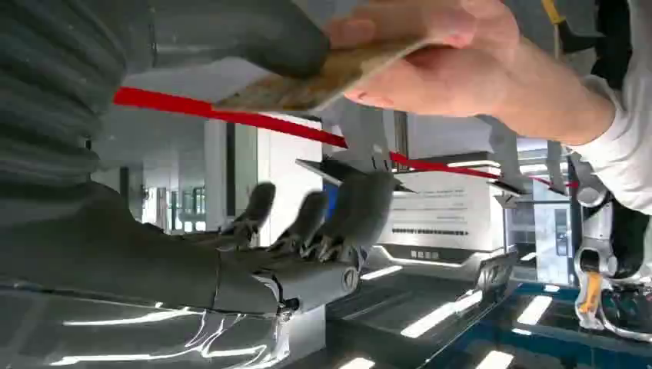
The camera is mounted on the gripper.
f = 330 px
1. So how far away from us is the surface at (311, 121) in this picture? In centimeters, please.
About 402.4 centimeters.
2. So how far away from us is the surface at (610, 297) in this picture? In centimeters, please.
About 163.3 centimeters.
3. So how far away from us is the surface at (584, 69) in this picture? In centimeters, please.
About 240.4 centimeters.
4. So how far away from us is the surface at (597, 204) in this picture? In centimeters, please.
About 141.4 centimeters.
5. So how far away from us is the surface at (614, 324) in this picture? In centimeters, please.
About 160.3 centimeters.
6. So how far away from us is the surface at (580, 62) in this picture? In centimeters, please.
About 242.6 centimeters.
